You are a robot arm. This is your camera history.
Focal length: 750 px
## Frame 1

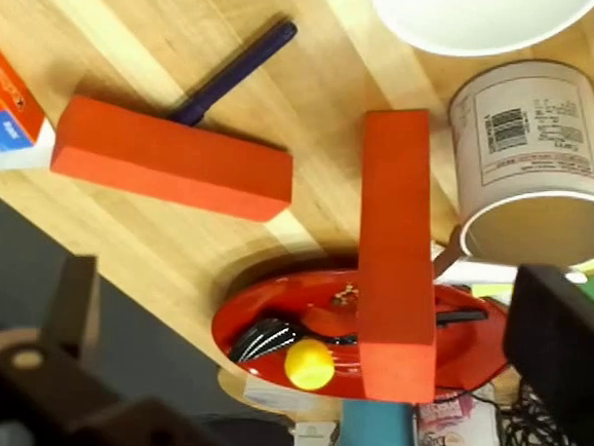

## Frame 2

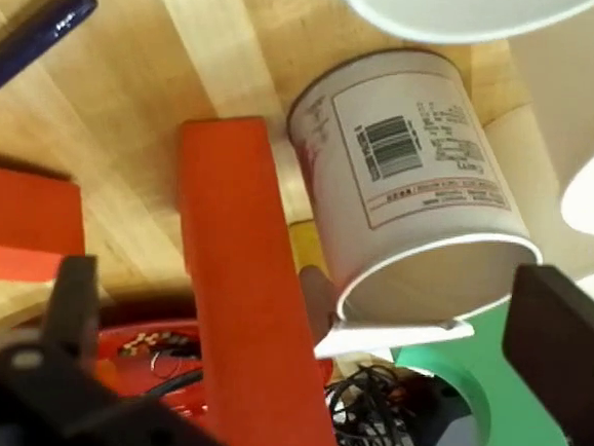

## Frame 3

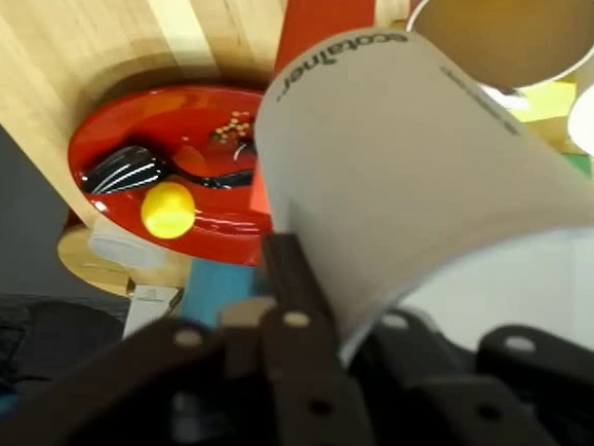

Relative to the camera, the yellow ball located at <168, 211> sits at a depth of 59.9 centimeters.
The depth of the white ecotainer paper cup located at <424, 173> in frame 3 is 14.4 centimeters.
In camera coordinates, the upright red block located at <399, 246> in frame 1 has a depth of 40.6 centimeters.
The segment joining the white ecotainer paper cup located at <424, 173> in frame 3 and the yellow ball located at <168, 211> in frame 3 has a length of 47.2 centimeters.
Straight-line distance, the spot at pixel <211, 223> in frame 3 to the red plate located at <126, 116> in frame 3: 16.3 centimeters.
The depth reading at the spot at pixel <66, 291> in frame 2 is 13.2 centimeters.
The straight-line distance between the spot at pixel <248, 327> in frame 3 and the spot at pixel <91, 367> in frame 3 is 3.4 centimeters.
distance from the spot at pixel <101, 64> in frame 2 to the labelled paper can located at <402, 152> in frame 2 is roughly 11.7 centimeters
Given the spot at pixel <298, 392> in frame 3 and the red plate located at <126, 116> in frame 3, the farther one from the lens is the red plate located at <126, 116> in frame 3.
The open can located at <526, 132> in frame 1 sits 39.7 centimeters from the camera.
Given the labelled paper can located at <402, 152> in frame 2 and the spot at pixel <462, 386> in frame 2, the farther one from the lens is the spot at pixel <462, 386> in frame 2.
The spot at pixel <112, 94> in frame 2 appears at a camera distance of 29.2 centimeters.
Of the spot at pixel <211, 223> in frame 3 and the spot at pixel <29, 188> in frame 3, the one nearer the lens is the spot at pixel <211, 223> in frame 3.
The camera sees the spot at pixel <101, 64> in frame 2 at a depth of 27.6 centimeters.
